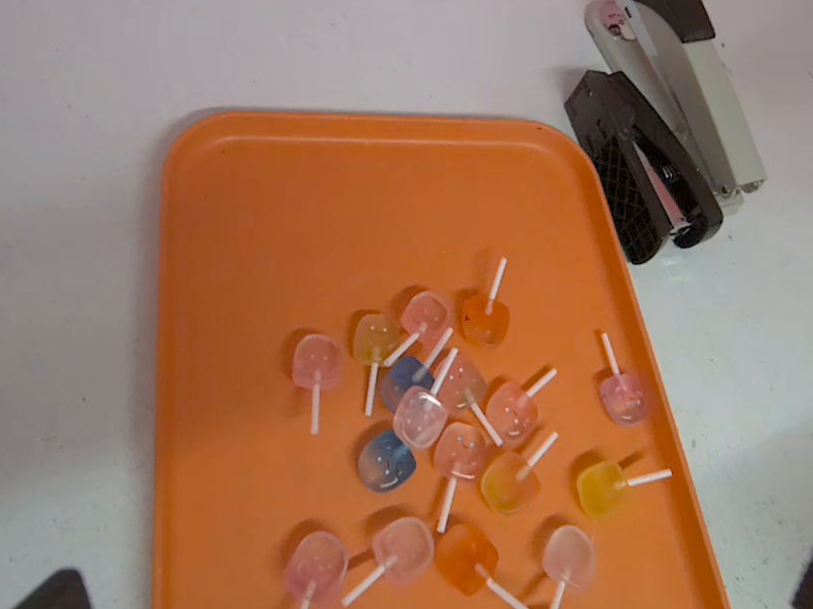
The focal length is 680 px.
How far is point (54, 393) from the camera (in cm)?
26.4
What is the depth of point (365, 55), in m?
0.385
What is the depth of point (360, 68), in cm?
38.0
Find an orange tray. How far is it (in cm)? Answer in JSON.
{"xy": [323, 212], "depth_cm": 32.8}
